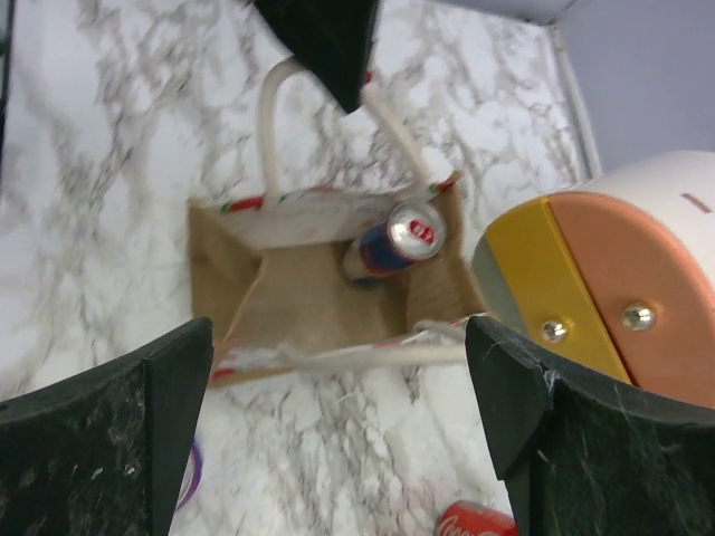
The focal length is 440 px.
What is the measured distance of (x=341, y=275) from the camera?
1.550 ft

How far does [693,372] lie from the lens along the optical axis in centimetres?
31.1

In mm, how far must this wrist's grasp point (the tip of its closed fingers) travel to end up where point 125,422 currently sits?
73

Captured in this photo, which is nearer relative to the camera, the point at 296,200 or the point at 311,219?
the point at 296,200

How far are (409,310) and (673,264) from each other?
23.0 centimetres

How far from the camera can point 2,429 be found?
0.061 metres

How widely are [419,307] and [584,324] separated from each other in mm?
145

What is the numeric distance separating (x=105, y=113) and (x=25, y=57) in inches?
3.41

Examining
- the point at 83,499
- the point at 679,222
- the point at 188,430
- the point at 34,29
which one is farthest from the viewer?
the point at 34,29

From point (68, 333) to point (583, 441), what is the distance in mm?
419

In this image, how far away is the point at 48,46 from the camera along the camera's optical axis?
430mm

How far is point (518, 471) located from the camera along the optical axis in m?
0.104

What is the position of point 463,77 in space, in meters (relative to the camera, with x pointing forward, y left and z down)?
(0.617, -0.146, -0.271)

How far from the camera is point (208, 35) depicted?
494 mm

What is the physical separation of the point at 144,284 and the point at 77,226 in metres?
0.080

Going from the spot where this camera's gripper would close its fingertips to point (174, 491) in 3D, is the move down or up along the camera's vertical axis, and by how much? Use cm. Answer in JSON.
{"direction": "down", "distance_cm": 4.1}

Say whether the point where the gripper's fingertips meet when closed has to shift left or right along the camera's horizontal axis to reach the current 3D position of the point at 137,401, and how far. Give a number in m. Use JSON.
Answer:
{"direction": "left", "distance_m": 0.042}

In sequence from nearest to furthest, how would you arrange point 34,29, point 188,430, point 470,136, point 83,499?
point 83,499 → point 188,430 → point 34,29 → point 470,136

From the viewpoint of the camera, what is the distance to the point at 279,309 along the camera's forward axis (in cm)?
44.0

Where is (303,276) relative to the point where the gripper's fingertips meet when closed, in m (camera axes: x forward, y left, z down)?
(0.308, 0.051, -0.012)

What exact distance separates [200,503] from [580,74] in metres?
0.790

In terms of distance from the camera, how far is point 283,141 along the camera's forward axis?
493 mm

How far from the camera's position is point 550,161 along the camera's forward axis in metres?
0.636

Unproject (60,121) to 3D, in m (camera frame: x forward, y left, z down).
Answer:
(0.417, 0.287, -0.143)

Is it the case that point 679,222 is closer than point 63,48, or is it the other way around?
point 679,222

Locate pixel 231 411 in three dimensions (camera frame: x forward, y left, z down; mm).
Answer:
(405, 118, 131)
